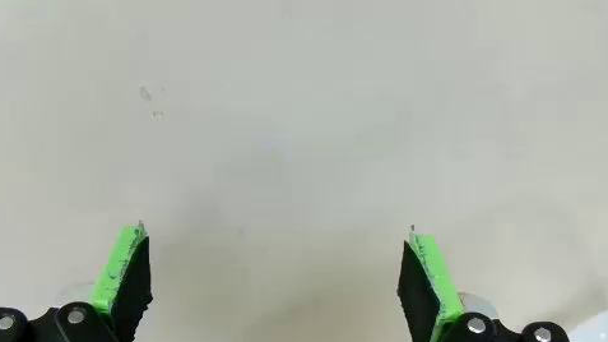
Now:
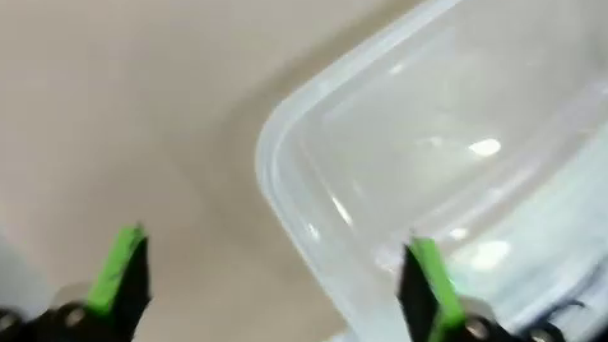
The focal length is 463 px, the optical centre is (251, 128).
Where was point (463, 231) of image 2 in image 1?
out of view
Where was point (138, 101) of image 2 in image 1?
out of view
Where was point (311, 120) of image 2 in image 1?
out of view
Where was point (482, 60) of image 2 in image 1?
out of view
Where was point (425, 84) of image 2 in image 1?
out of view
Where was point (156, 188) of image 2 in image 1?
out of view
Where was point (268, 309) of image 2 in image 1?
out of view
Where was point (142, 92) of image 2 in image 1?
out of view
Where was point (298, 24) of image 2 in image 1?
out of view
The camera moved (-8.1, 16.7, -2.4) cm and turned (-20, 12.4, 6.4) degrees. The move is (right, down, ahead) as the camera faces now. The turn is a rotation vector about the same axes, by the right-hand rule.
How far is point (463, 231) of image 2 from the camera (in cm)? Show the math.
Match in image 1: out of view, so can't triangulate
Depth ≈ 34.5 cm
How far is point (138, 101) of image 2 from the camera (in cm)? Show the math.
Match in image 1: out of view, so can't triangulate
Depth ≈ 29.9 cm
